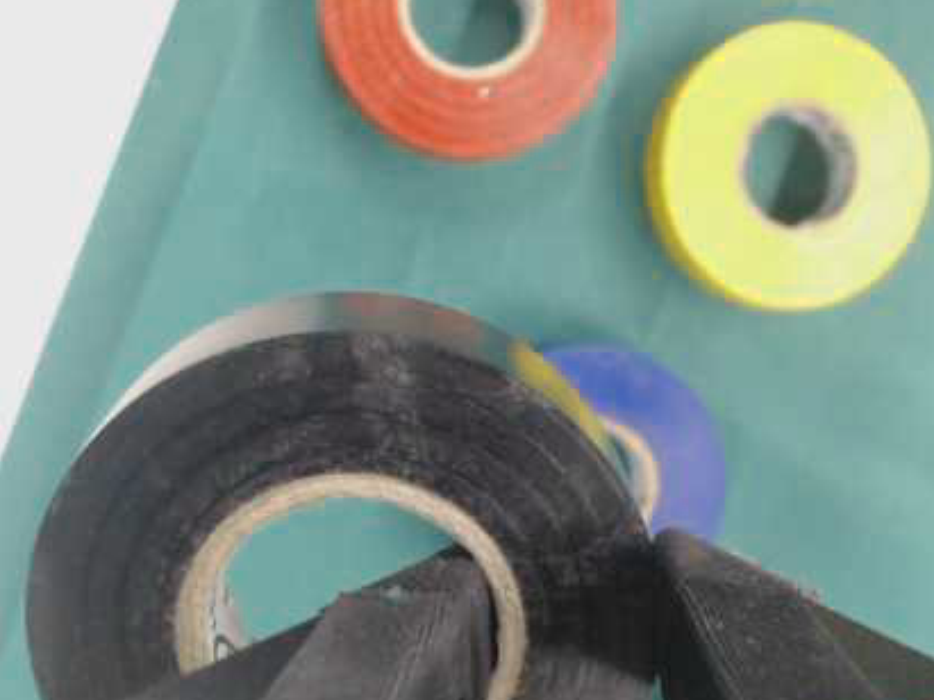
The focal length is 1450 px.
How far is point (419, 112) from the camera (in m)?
0.365
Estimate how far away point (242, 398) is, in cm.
12.5
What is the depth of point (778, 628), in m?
0.099
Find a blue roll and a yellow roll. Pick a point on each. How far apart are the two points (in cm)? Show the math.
Blue roll: at (666, 437), depth ≈ 39.0 cm
Yellow roll: at (810, 73), depth ≈ 38.4 cm
Difference across the image ≈ 10.3 cm
Depth difference = 39.0 - 38.4 = 0.6 cm
Straight-line distance = √(difference across the image² + depth difference²) = √(10.3² + 0.6²) = 10.3 cm
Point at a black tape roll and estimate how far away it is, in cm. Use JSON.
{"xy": [310, 398], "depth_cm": 12.6}
